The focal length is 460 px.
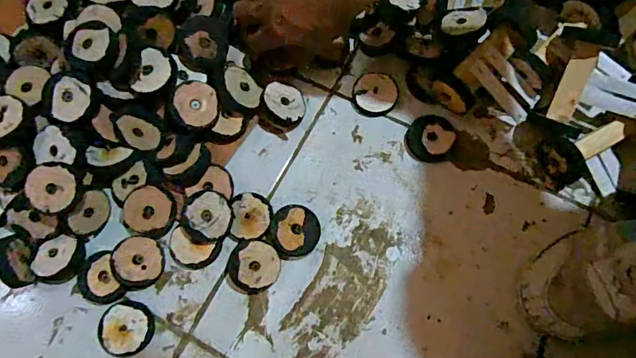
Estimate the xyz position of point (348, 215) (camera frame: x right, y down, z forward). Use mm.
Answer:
(32, 38, 482)

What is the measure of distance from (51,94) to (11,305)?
21.4cm

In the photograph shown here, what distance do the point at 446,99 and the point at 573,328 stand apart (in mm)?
253

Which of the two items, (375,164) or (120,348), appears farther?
(375,164)

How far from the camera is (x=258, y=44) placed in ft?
1.665

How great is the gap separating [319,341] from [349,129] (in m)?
0.224

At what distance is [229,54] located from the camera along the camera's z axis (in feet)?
1.660

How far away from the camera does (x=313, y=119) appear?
515 mm

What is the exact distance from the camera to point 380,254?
0.468 meters

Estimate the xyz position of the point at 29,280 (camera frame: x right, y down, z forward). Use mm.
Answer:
(-276, 97, 440)

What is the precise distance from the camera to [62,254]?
0.456 metres

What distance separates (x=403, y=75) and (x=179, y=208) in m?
0.281

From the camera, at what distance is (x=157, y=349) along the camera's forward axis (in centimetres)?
44.5

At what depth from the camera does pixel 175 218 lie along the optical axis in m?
0.473

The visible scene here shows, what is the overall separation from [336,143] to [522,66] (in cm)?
20.6

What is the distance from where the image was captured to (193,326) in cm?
45.2

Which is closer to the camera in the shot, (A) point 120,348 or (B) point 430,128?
(A) point 120,348

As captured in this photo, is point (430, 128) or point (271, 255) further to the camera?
point (430, 128)

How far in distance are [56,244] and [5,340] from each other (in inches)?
4.02

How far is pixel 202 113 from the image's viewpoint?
46.7cm

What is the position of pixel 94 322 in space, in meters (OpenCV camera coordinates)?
(-0.221, 0.142, 0.455)
